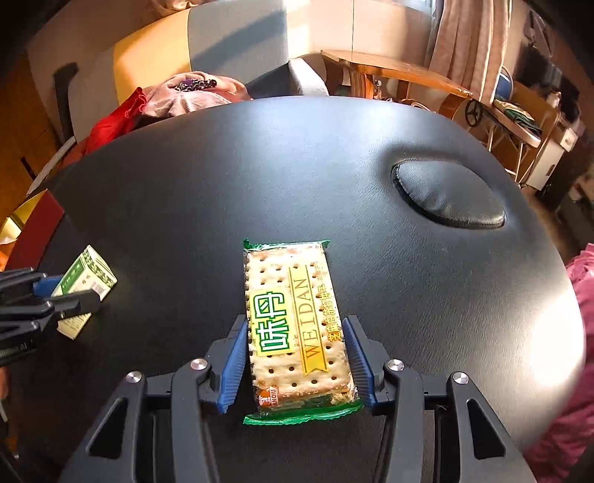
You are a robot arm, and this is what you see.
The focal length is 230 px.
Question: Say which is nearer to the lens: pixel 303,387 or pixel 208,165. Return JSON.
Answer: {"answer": "pixel 303,387"}

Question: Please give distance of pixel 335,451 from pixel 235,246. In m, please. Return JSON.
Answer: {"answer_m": 0.147}

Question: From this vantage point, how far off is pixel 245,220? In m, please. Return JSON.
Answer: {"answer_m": 0.175}

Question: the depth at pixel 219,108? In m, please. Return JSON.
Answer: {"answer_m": 0.326}

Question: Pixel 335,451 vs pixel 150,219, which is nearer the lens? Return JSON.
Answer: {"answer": "pixel 335,451"}

